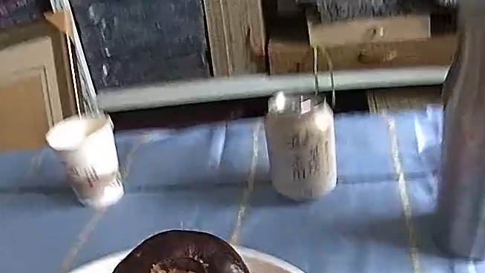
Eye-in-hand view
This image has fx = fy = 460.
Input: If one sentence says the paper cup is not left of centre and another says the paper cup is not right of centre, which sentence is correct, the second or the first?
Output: The second
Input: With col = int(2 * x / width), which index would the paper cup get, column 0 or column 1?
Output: Column 0
